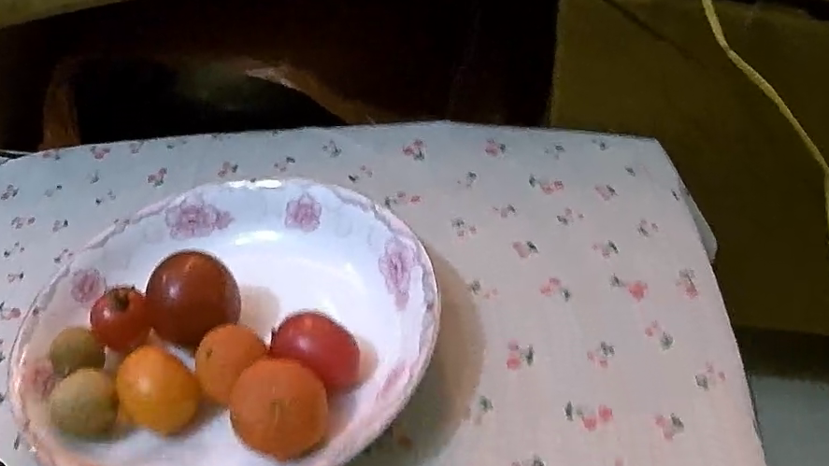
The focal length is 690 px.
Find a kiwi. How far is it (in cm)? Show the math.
Location: (84, 401)
Edges: (83, 369), (83, 437)
Apparent size = 437 - 369 = 68 px
Real size ≈ 2.7 cm
Distance from the camera = focal length × real size / apparent size = 690 × 2.7 / 68 = 27.4 cm
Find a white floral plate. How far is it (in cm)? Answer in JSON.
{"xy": [303, 245], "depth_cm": 33.1}
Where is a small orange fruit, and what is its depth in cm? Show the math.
Location: (230, 345)
Edges: (202, 387), (248, 328)
Apparent size = √((248 - 202)² + (387 - 328)²) = 75 px
Real size ≈ 2.9 cm
Distance from the camera = focal length × real size / apparent size = 690 × 2.9 / 75 = 26.7 cm
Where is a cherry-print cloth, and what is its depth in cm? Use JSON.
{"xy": [583, 388], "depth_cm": 26.4}
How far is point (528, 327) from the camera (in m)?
0.29
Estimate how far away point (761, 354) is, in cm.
59.3
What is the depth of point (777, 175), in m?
0.36
